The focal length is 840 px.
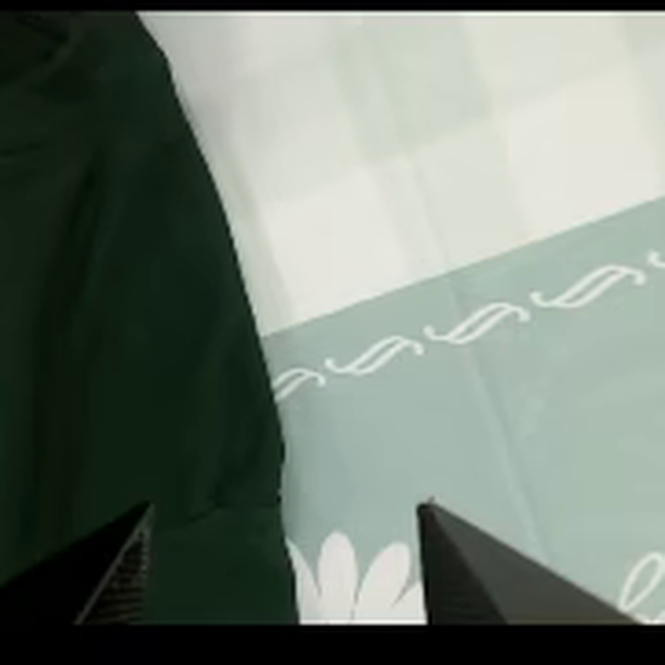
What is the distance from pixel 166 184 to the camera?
0.920 ft

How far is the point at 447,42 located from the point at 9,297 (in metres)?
0.171

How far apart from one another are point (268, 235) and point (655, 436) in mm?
145

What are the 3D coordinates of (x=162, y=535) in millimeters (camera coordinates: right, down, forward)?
(-63, 75, 304)

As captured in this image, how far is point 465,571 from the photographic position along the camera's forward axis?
162mm

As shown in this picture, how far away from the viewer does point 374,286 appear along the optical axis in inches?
11.30

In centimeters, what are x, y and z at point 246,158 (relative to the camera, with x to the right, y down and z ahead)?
(-2.9, -5.8, 28.0)

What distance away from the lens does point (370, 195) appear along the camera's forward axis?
0.278 metres

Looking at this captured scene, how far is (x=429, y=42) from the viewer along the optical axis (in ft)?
0.867

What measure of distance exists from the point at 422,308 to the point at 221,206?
0.249ft

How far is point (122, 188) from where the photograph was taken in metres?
0.281

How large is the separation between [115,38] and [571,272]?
0.539 feet

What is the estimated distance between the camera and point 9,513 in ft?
1.012

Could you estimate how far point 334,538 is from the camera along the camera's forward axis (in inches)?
12.24

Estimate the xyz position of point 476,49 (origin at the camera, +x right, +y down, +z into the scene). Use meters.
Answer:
(0.044, -0.086, 0.263)

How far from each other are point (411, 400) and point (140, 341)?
98 mm

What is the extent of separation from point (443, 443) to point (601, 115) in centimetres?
11.8

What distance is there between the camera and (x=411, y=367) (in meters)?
0.293
